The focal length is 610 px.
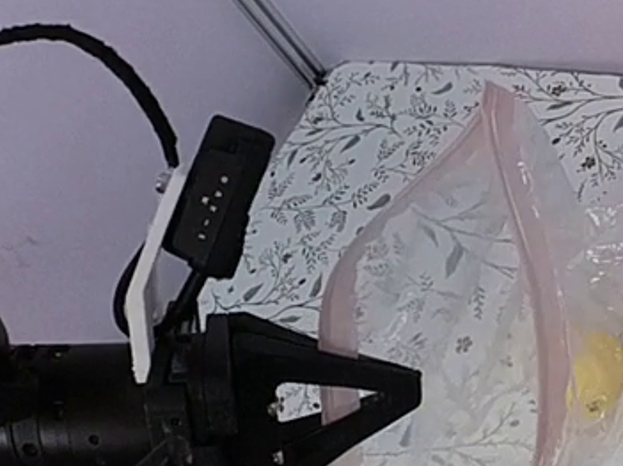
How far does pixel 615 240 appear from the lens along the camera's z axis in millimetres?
462

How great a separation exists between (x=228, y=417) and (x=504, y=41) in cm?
57.9

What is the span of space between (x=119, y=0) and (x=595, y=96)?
0.575 metres

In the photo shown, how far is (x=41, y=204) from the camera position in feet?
2.251

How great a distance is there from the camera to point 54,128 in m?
0.678

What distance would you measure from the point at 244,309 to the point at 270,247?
3.32 inches

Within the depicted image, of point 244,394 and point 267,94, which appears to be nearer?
point 244,394

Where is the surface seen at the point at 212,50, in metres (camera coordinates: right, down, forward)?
(-0.142, -0.248, 0.805)

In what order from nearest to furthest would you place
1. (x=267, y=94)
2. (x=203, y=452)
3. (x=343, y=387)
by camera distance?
(x=203, y=452) → (x=343, y=387) → (x=267, y=94)

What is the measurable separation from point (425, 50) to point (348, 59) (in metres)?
0.148

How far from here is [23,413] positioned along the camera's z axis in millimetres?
195

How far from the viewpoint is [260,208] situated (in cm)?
79.6

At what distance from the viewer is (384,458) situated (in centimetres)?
51.2

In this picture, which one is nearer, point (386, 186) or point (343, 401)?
point (343, 401)

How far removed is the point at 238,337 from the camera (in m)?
0.219

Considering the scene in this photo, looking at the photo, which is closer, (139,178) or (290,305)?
(290,305)

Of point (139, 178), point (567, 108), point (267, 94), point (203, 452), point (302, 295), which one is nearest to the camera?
point (203, 452)

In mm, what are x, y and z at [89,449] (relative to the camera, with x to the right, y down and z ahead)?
(-80, 77, 199)

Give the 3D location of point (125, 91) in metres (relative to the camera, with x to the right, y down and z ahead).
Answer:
(-0.240, -0.173, 0.731)

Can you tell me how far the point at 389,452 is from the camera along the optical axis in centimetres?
51.2

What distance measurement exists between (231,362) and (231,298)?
21.37 inches

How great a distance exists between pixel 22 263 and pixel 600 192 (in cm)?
64.4

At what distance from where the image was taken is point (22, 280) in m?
0.685
